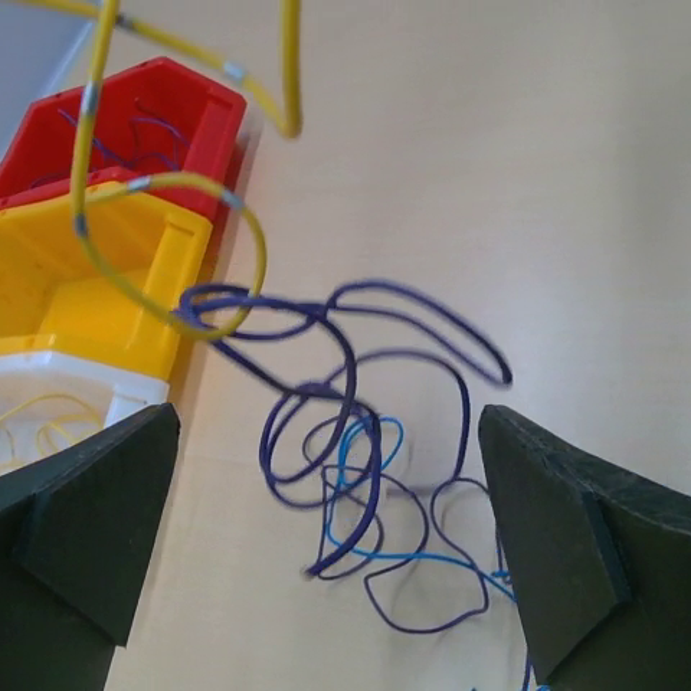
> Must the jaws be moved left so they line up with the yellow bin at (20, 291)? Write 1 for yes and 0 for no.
1
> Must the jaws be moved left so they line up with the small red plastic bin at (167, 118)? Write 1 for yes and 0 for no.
1
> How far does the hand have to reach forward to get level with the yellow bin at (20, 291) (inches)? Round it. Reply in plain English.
For the fingertips to be even with the yellow bin at (20, 291), the arm must advance 9 inches.
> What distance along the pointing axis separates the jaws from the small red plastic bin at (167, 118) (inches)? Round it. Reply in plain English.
Along where the gripper points, the separation between its tips and the small red plastic bin at (167, 118) is 14 inches.
